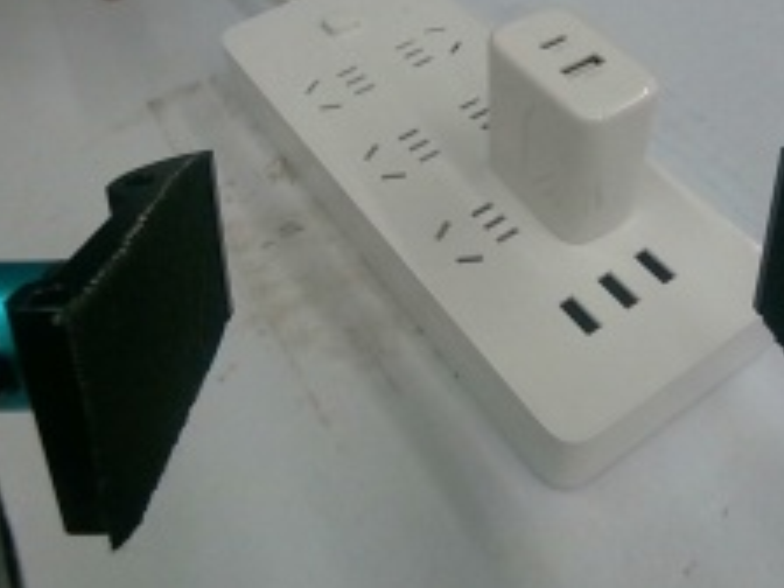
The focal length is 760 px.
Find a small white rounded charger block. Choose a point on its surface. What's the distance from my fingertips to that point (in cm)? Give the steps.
Where the fingertips would meet: at (493, 285), depth: about 11.2 cm
Small white rounded charger block: at (572, 89), depth: about 19.5 cm
Forward = object depth - fingertip depth = 19.5 - 11.2 = 8.3 cm
Right of the fingertips: about 2.7 cm
Down from the fingertips: about -4.5 cm
Distance = sqrt(forward^2 + right^2 + down^2) = sqrt(8.3^2 + 2.7^2 + (-4.5)^2) = 9.8 cm
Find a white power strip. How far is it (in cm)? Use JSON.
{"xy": [596, 330], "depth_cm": 20.3}
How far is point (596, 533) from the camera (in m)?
0.199
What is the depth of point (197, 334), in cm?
10.3
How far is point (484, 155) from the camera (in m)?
0.247
